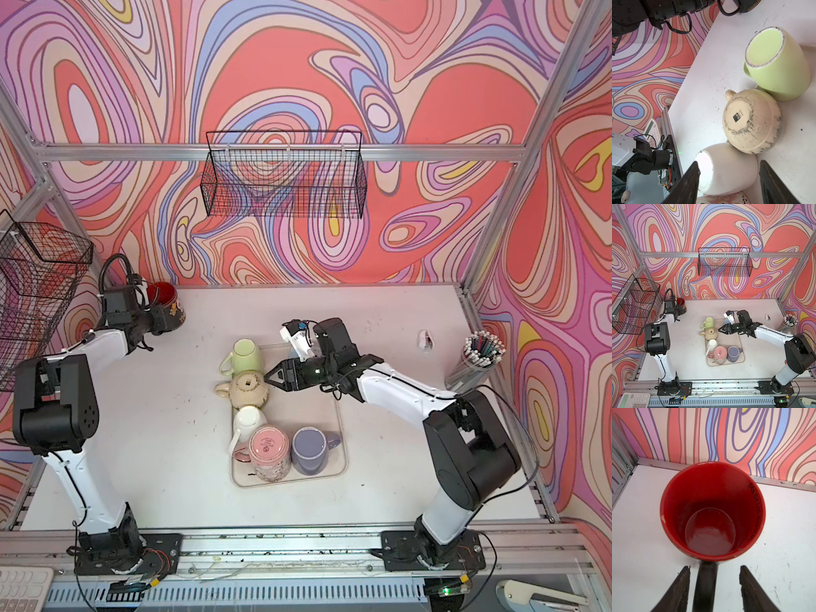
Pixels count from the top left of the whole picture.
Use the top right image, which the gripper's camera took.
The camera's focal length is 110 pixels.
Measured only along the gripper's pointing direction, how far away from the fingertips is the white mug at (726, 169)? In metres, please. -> Still 0.047 metres.
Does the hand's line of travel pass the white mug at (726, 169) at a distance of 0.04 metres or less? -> No.
